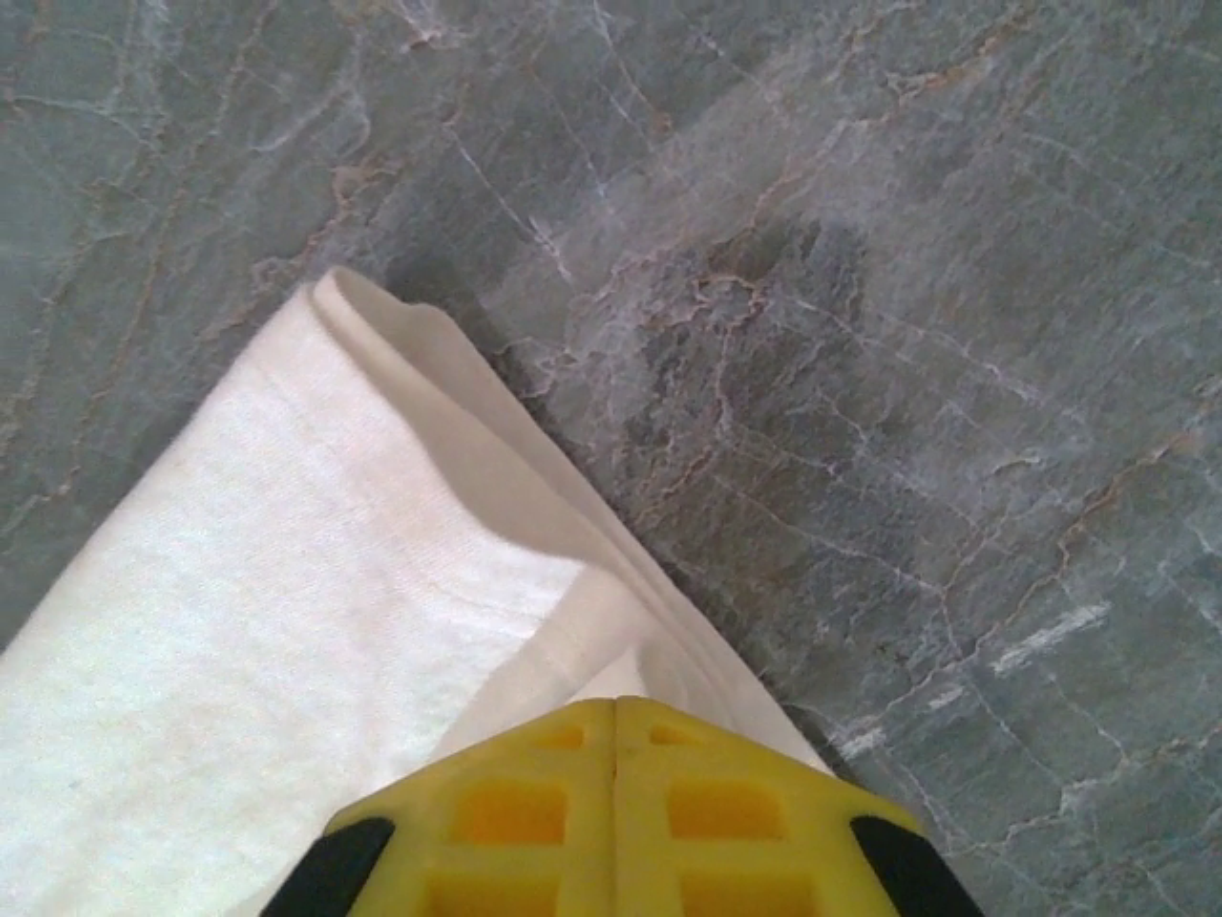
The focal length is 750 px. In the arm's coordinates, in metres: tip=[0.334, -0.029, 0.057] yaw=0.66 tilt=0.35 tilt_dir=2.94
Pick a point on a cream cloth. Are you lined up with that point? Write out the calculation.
Cream cloth: at (363, 574)
Going straight down, the gripper lands at: (664, 630)
Offset right in the image ≈ -0.051 m
Offset up in the image ≈ 0.008 m
Image right, in the arm's axes = (cos(yaw), sin(yaw)) = (cos(0.66), sin(0.66)) = (0.790, 0.613)
Image up, in the arm's axes = (-sin(yaw), cos(yaw)) = (-0.613, 0.790)
Move = offset right * image right + offset up * image up = -0.051 * (0.790, 0.613) + 0.008 * (-0.613, 0.790) = (-0.045, -0.025) m
Target = tip + move = (0.334, -0.029) + (-0.045, -0.025) = (0.289, -0.054) m
Distance to move = sqrt((-0.045)^2 + (-0.025)^2) = 0.051 m
Lined up (within 0.02 m)? 0.051 >= 0.02, so no
